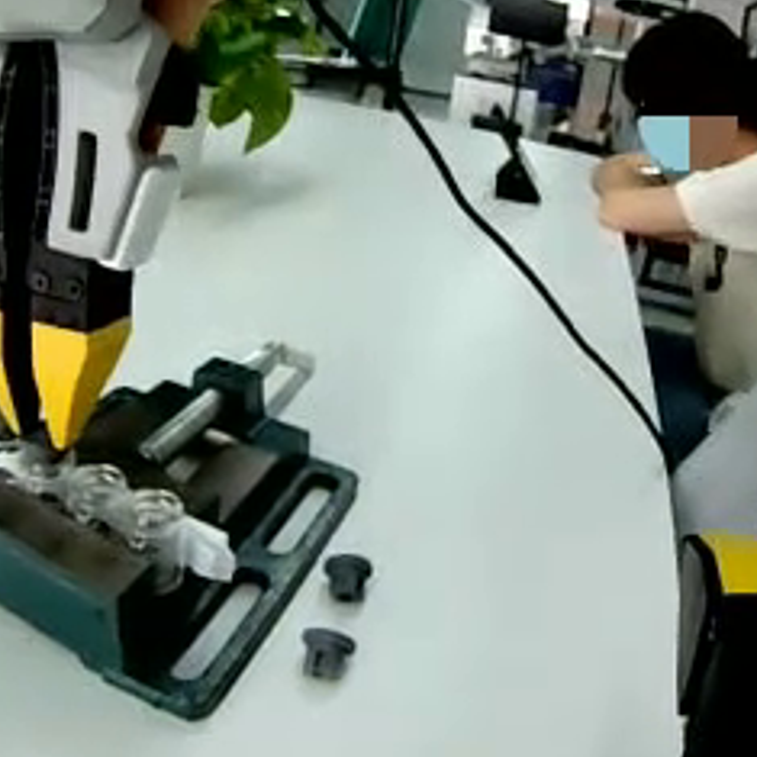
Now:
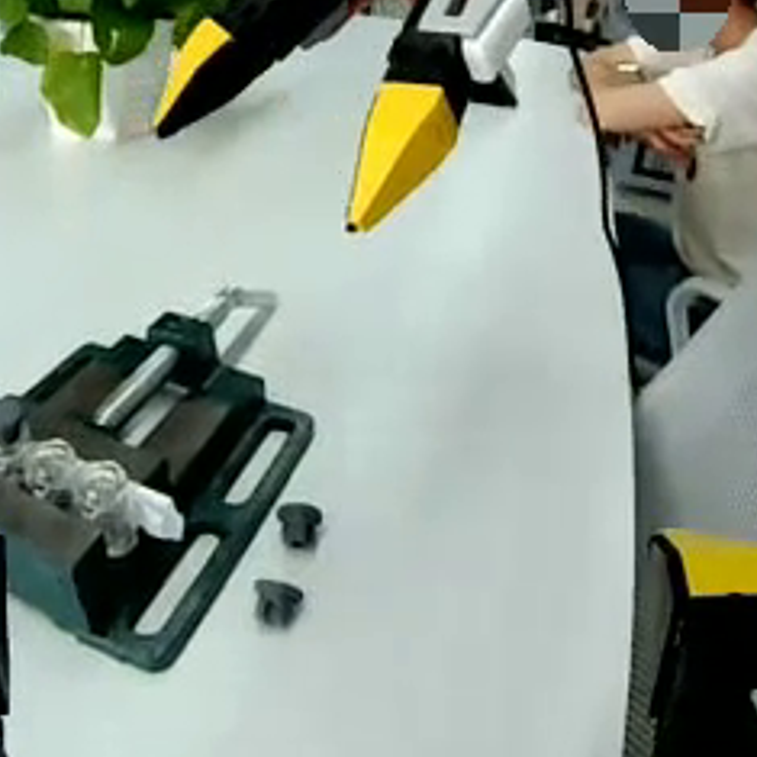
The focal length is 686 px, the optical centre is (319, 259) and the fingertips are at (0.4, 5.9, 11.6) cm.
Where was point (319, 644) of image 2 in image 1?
[364, 699]
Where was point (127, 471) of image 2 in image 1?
[182, 503]
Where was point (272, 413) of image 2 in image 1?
[315, 468]
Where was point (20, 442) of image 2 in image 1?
[64, 464]
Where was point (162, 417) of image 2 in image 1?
[202, 463]
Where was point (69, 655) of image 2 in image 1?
[102, 695]
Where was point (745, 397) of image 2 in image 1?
out of view
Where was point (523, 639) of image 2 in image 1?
[572, 700]
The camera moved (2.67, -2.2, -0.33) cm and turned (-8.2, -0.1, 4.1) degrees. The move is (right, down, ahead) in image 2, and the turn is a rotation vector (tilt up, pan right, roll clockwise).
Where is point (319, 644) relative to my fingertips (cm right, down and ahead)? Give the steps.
Match in image 1: (364, 699)
Lens distortion: too large to triangulate
Estimated depth ≈ 22.3 cm
Right of the camera ≈ 0.0 cm
Down from the camera ≈ 14.1 cm
Offset = (right, down, depth) - fingertips = (0.0, 14.1, 22.3) - (0.4, 5.9, 11.6) = (-0.4, 8.2, 10.7) cm
If I closed now, would that point be between the fingertips? no
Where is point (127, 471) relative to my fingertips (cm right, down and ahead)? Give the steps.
Match in image 1: (182, 503)
Lens distortion: noticeable, but triangulation still works here
Corrected for the turn = (182, 503) rotated by (8.2, 0.1, -4.1) degrees = (202, 406)
Shift in x = 202 - 127 = 75 px
Pixels from centre = 202 - 319 = -117 px
Depth = (focal length · move right - pixels from centre · move ahead) / shift = (686 · 2.67 - (-117) · (-0.33)) / 75 = (1831.62 - 38.61) / 75 = 1793.01 / 75 = 23.9 cm
Right of the camera ≈ -7.1 cm
Down from the camera ≈ 7.9 cm
Offset = (right, down, depth) - fingertips = (-7.1, 7.9, 23.9) - (0.4, 5.9, 11.6) = (-7.5, 2.0, 12.3) cm
If I closed now, would that point be between the fingertips? no
